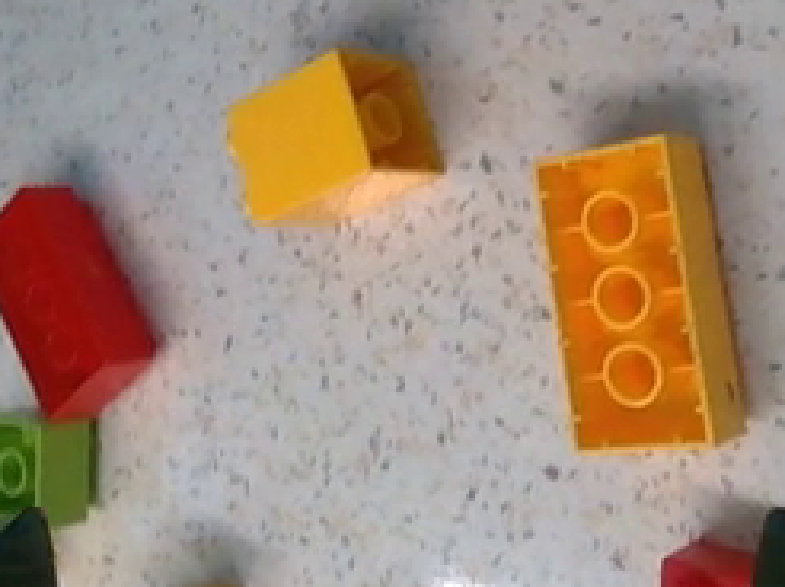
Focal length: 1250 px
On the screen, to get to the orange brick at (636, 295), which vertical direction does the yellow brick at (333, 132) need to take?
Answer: Down.
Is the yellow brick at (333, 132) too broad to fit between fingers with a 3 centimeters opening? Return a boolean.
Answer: True
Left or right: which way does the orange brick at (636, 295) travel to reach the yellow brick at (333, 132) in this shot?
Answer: Left.
